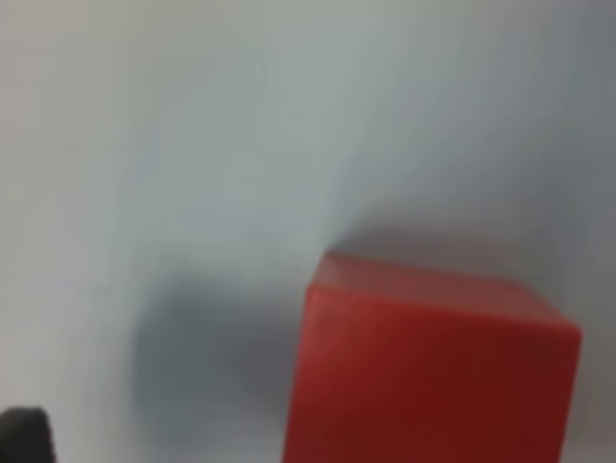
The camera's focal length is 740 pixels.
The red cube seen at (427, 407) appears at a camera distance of 107 mm.
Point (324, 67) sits 138 mm from the camera.
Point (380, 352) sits 107 mm from the camera.
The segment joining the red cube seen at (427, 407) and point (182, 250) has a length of 59 mm.
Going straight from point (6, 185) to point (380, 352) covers 81 mm.
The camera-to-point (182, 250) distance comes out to 142 mm.
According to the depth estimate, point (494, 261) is 142 mm from the camera.
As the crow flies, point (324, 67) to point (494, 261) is 49 mm.
